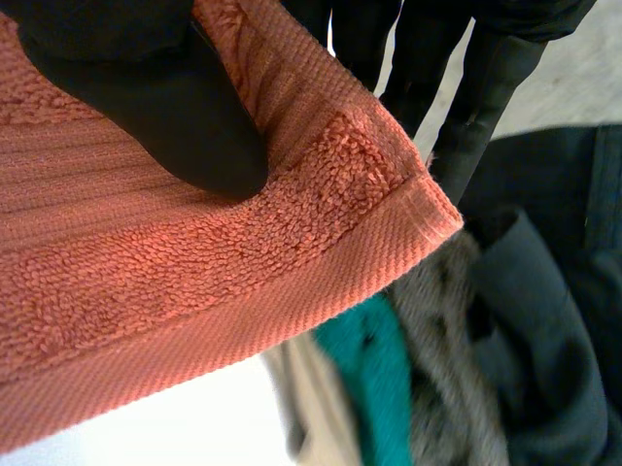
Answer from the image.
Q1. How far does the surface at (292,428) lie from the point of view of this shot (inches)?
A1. 9.9 inches.

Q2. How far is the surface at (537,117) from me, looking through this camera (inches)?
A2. 20.1 inches.

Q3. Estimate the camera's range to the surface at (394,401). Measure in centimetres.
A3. 22.1 centimetres.

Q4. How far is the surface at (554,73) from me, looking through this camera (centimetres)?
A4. 48.4 centimetres.

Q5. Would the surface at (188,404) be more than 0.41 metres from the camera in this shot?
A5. No.

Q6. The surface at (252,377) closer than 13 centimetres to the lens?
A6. No.

